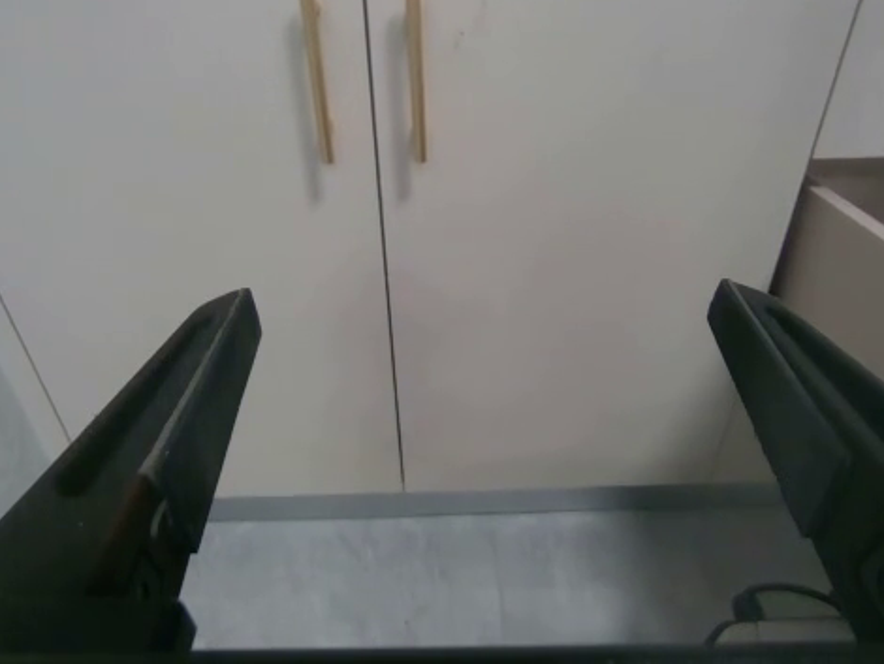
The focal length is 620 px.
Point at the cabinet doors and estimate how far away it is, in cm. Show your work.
Location: (576, 232)
Edge pixels: (388, 238), (781, 238)
Size in pixels = 781 − 388 = 393 px
True size ≈ 37.6 cm
Distance = focal length × true size / size in pixels = 620 × 37.6 / 393 = 59.3 cm
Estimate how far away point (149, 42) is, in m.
0.485
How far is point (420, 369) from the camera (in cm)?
67.6
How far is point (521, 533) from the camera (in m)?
0.865
